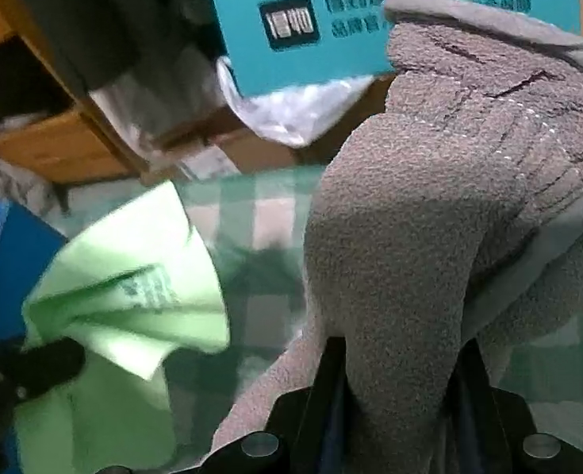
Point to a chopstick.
chopstick not found
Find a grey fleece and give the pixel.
(462, 195)
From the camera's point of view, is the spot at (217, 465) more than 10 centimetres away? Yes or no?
no
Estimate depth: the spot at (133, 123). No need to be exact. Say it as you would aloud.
seventy-nine centimetres
